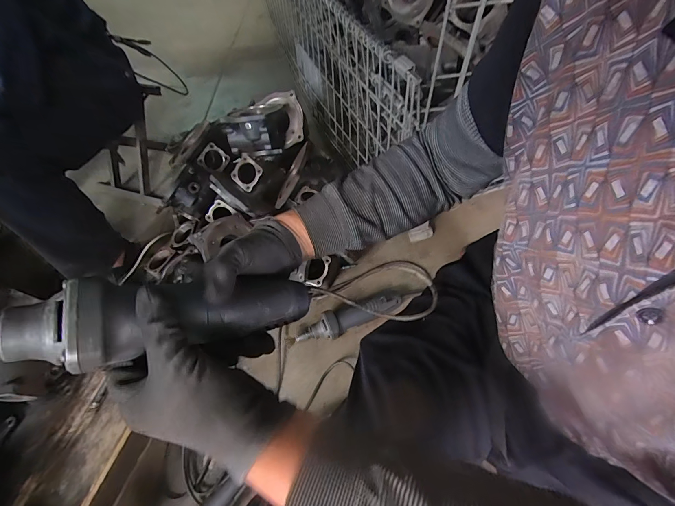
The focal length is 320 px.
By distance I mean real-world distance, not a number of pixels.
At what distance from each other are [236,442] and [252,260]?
0.16 m

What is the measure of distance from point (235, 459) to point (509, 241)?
0.880ft

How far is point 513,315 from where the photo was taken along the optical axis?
0.31 metres

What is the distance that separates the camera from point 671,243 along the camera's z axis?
159 millimetres

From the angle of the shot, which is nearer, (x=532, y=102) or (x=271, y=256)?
(x=532, y=102)

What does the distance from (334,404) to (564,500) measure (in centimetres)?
54.6

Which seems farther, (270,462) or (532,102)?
(532,102)

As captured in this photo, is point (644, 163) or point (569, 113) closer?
point (644, 163)

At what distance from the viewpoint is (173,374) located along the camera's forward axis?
0.23 metres

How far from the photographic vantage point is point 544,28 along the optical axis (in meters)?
0.21

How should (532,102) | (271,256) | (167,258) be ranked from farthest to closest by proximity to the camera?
(167,258) → (271,256) → (532,102)

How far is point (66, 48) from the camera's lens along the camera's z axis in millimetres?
671

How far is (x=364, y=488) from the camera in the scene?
0.20 m

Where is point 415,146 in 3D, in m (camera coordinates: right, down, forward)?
(0.094, -0.128, 0.388)

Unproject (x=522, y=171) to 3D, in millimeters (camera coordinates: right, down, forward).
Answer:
(145, -64, 254)

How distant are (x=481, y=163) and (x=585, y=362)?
0.683 ft

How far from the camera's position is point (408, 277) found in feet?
2.88

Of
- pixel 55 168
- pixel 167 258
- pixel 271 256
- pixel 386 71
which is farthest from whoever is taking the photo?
pixel 167 258

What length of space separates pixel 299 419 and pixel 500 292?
215 mm

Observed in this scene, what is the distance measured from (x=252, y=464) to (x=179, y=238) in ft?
2.55

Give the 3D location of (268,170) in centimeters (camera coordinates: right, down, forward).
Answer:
(-19.3, -23.2, 90.8)

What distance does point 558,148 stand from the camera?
8.79 inches

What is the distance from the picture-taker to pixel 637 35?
17.3 centimetres
